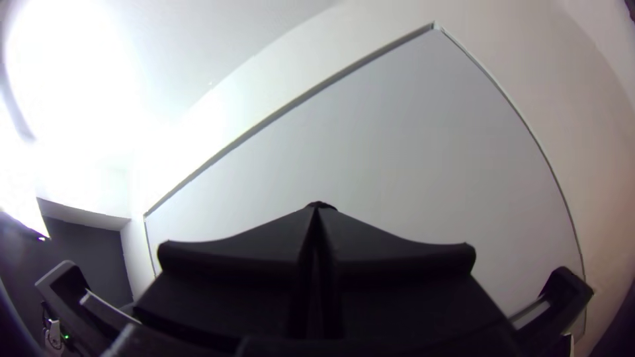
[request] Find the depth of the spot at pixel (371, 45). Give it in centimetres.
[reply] 79.4
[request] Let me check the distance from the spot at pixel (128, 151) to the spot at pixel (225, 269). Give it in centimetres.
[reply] 169.8
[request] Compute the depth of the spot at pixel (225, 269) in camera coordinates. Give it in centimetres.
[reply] 3.7
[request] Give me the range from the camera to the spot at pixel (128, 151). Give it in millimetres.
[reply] 1154
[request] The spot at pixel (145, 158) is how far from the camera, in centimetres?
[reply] 120.1
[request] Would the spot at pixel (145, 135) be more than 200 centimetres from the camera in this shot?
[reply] nope
